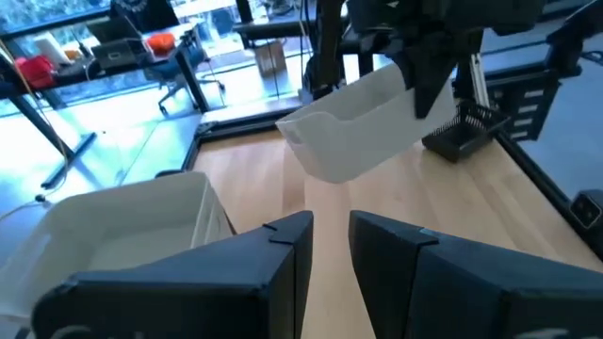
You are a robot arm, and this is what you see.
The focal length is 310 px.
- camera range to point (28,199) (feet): 7.0
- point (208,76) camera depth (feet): 10.0
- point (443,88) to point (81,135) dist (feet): 10.8
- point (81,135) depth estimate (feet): 9.1
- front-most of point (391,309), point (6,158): point (391,309)
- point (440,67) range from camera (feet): 1.1
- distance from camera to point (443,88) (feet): 1.1
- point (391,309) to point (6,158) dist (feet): 12.4
